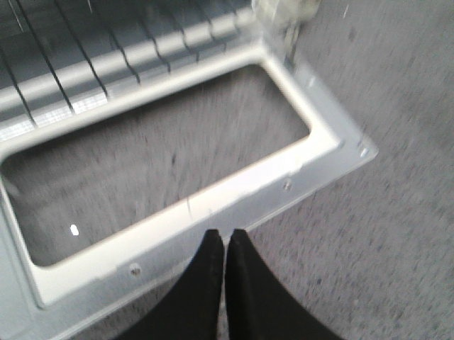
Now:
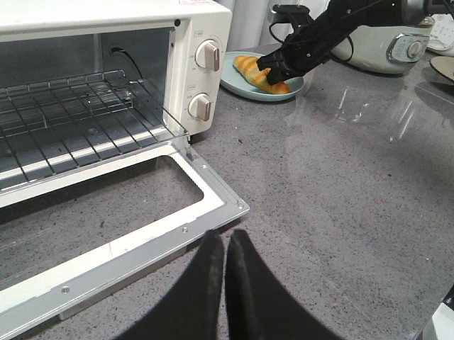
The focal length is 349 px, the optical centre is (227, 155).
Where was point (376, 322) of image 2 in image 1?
out of view
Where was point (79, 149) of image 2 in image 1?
[136, 47]
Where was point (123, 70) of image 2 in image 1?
out of view
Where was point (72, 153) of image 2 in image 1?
[127, 55]
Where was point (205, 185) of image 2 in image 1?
[313, 111]
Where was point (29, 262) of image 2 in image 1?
[87, 210]
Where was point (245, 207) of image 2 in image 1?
[370, 153]
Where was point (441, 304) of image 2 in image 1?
out of view
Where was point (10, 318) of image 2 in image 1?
[68, 309]
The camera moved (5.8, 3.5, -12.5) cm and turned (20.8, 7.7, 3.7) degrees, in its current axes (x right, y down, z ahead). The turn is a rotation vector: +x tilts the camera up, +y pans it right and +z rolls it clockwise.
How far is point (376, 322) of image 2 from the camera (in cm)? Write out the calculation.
In image 1: out of view, so can't triangulate
Depth: about 35.6 cm
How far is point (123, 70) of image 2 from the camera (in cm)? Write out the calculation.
In image 1: out of view, so can't triangulate
Depth: about 50.2 cm
